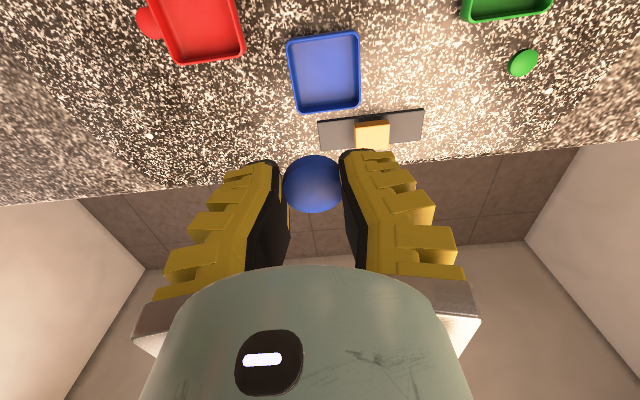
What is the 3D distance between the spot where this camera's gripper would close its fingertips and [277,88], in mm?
284

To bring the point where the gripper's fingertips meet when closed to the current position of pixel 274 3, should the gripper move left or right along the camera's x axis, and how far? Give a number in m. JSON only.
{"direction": "left", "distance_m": 0.050}

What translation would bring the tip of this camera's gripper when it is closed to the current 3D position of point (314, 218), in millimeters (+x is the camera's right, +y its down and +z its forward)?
(-36, 135, 1651)

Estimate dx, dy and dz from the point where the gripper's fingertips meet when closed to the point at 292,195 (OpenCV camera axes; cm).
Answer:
(-1.0, 0.0, 0.4)

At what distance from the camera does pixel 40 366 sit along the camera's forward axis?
1.375m

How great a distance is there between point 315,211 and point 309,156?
0.098 ft

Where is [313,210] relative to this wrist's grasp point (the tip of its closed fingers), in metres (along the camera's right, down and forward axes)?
(0.000, 0.008, 0.012)

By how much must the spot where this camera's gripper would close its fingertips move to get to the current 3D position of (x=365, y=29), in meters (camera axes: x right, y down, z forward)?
(0.060, -0.209, 0.187)

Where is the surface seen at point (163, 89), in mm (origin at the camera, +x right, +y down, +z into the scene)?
(-222, -157, 350)

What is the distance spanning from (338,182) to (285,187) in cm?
2.6

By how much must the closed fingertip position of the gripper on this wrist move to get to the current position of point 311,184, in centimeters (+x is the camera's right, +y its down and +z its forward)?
(-0.1, -0.5, 0.0)

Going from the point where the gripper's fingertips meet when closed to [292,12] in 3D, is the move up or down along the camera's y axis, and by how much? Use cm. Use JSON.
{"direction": "up", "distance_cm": 22.1}

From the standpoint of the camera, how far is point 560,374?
4.236ft

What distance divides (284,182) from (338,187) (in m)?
0.026

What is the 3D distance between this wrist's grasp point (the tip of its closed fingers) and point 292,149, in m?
0.307

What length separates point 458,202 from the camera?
5.495 ft

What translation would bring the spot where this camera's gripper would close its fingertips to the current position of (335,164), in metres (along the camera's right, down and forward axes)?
(0.011, -0.015, 0.002)

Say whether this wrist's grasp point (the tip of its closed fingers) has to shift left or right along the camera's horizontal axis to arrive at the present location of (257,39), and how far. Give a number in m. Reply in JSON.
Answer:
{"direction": "left", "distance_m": 0.076}

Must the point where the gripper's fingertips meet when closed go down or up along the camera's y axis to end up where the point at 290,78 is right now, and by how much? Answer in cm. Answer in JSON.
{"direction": "up", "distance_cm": 15.4}

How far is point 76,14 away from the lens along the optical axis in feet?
0.968
